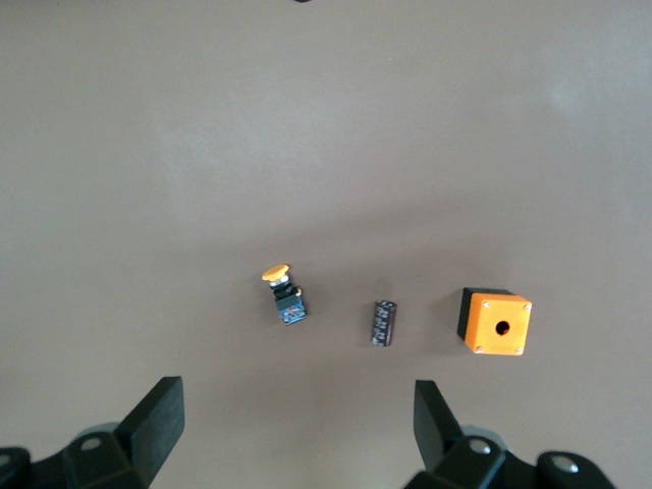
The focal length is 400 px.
At what distance from the camera does the surface at column 583, row 388 appear? (Unit: m) Just the number.
Answer:
0.636
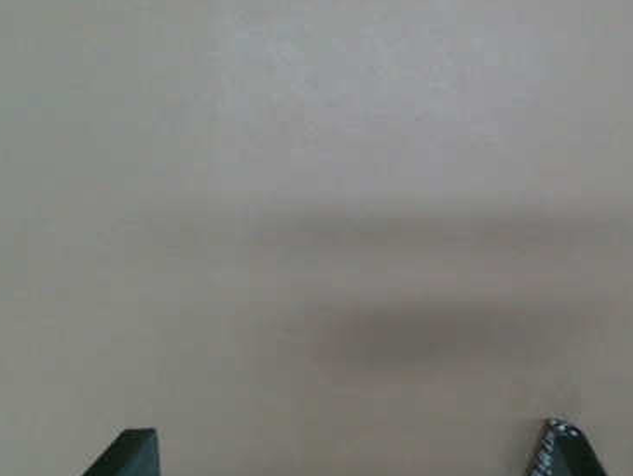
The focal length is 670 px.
At what distance from the camera does the surface at column 620, row 111 appear? (Unit: m) Just the number.
Answer:
0.459
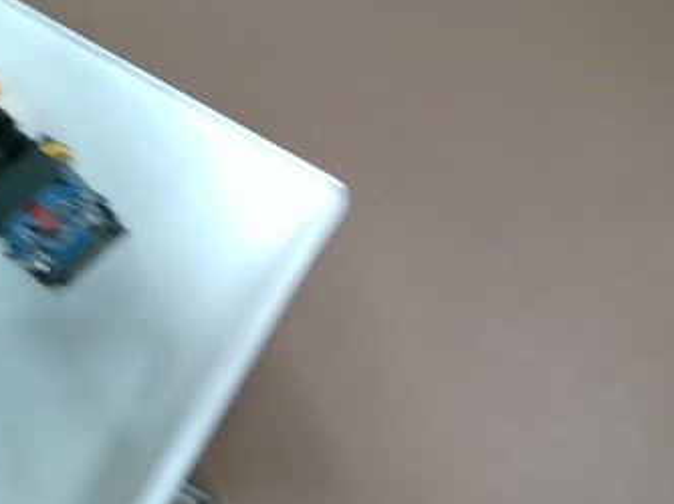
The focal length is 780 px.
At what distance from the camera does the surface at column 636, row 75 appear? (Unit: m) Just the number.
Answer:
0.517
